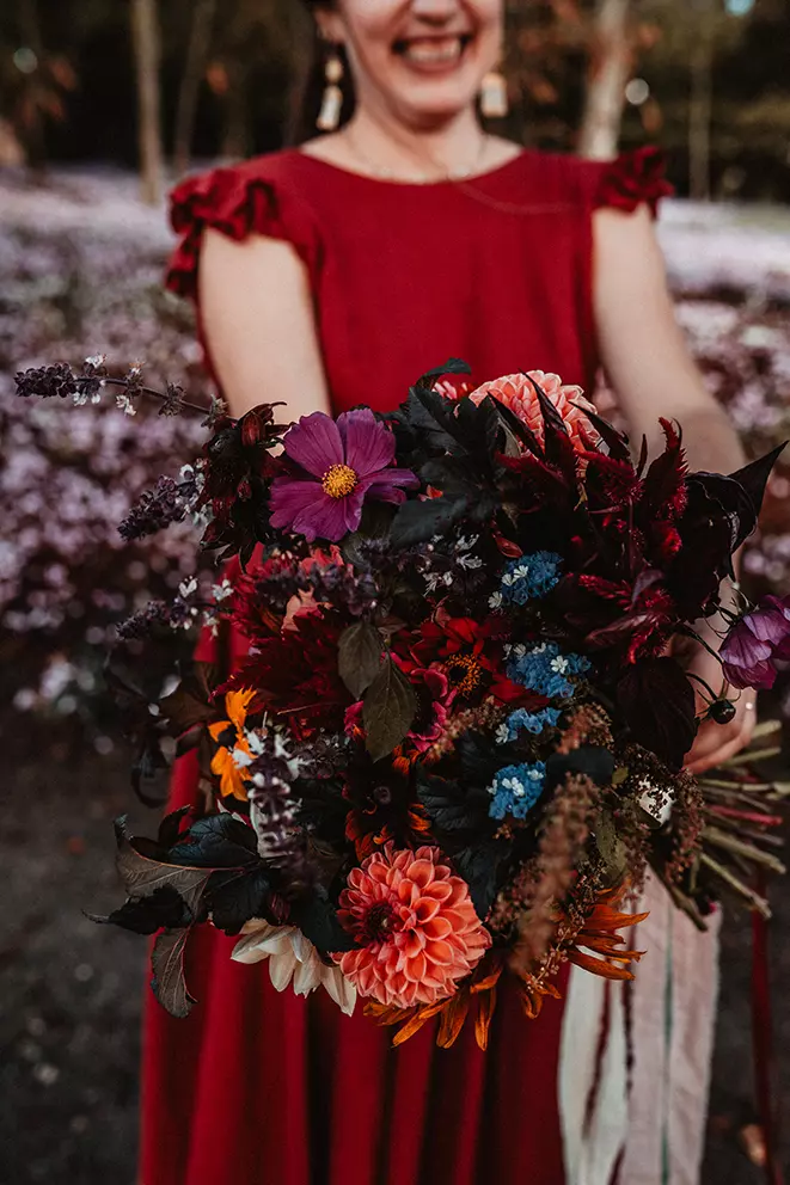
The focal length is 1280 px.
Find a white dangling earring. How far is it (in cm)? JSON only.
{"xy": [331, 96], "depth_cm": 116.2}
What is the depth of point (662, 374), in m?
1.006
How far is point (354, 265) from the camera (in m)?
1.047
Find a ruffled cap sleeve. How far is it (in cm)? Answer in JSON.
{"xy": [236, 220], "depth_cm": 97.4}
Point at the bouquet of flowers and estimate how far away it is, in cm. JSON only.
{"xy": [442, 695], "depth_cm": 69.4}
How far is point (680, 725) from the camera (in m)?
0.652
